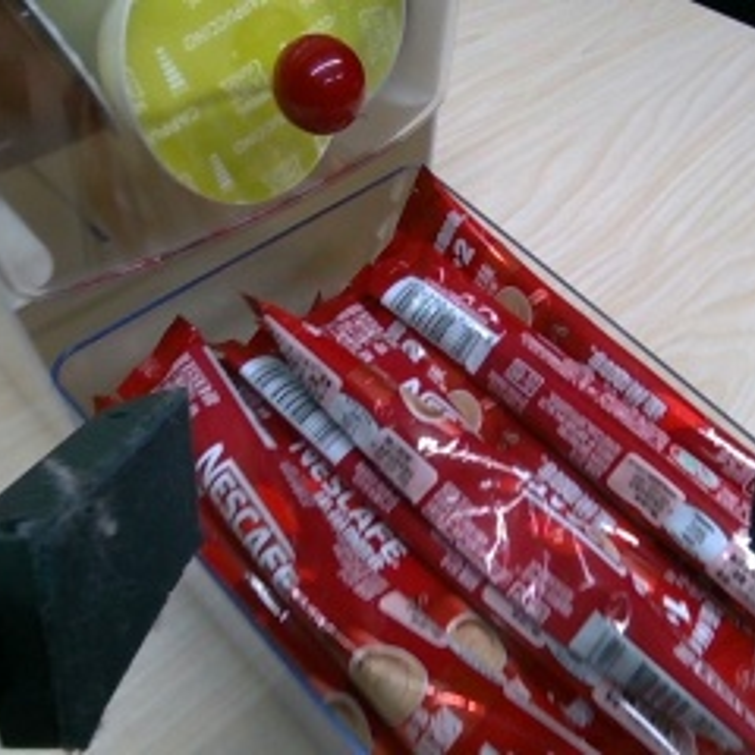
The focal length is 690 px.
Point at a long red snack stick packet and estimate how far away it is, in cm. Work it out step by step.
Location: (555, 574)
Edge pixels: (481, 568), (544, 501)
Size in pixels = √((544 - 481)² + (568 - 501)²) = 92 px
Actual size ≈ 2.0 cm
Distance = focal length × actual size / size in pixels = 690 × 2.0 / 92 = 15.0 cm
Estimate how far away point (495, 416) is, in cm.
18.4
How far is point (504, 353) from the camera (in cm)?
18.0
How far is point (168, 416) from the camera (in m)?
0.086
